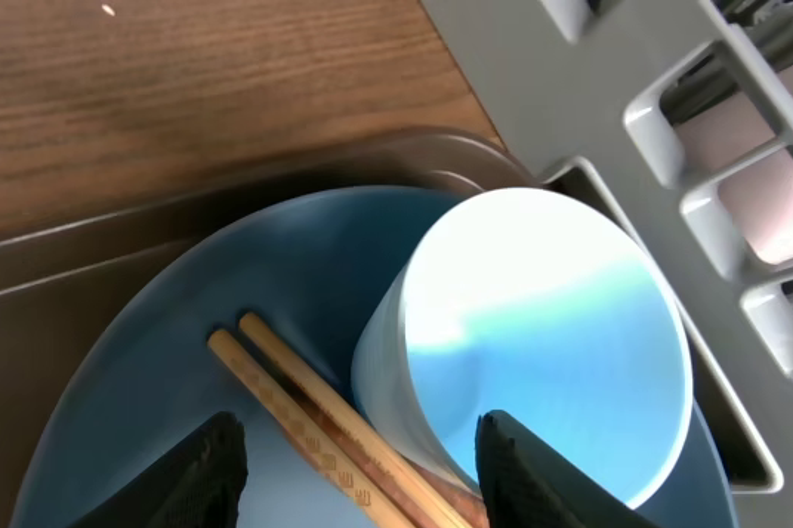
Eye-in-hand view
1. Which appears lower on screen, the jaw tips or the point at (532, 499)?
The point at (532, 499)
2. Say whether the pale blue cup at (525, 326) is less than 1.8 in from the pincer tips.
No
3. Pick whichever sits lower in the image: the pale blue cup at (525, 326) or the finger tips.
The finger tips
